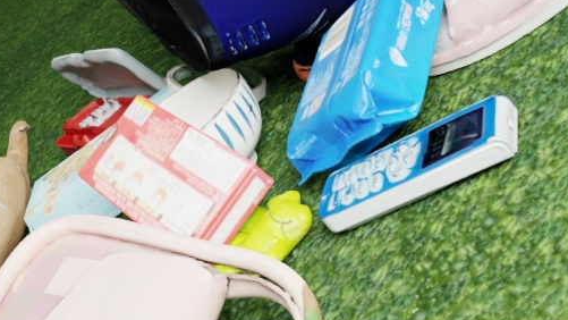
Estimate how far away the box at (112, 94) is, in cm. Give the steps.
Edge pixels: (65, 78), (163, 78)
Actual span across the line of sight ≈ 10.0 cm
Span in pixels = 163 - 65 = 98 px
Focal length ≈ 1040 px
Distance = focal length × actual span / span in pixels = 1040 × 10.0 / 98 = 106.1 cm
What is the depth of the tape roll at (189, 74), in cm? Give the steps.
Edge pixels: (164, 77), (267, 86)
Actual span across the line of sight ≈ 8.9 cm
Span in pixels = √((267 - 164)² + (86 - 77)²) = 103 px
Distance = focal length × actual span / span in pixels = 1040 × 8.9 / 103 = 89.9 cm
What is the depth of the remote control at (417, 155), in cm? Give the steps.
Edge pixels: (318, 212), (517, 119)
Actual span across the line of sight ≈ 12.9 cm
Span in pixels = √((517 - 318)² + (212 - 119)²) = 220 px
Distance = focal length × actual span / span in pixels = 1040 × 12.9 / 220 = 61.0 cm
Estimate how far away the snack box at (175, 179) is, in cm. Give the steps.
Edge pixels: (106, 138), (245, 221)
Actual span across the line of sight ≈ 11.0 cm
Span in pixels = √((245 - 106)² + (221 - 138)²) = 162 px
Distance = focal length × actual span / span in pixels = 1040 × 11.0 / 162 = 70.6 cm
